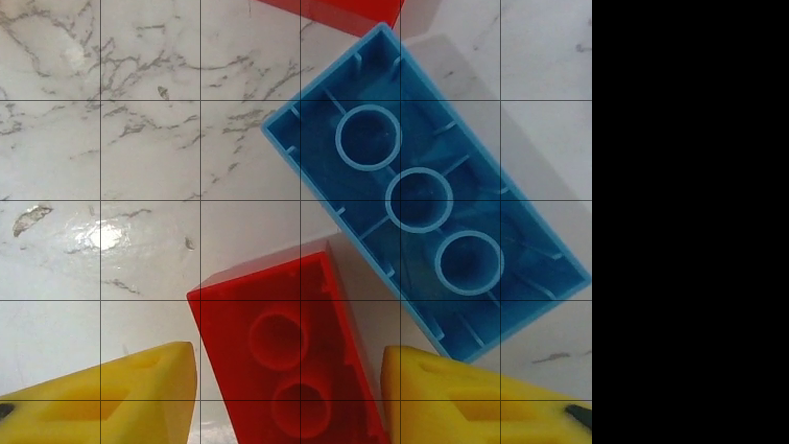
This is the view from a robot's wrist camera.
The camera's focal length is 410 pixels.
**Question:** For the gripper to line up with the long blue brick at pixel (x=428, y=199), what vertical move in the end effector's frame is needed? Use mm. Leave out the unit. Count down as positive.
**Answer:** -37

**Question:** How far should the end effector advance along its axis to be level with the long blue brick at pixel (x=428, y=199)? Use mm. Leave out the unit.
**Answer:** 11

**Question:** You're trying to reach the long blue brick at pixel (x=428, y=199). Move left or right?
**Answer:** right

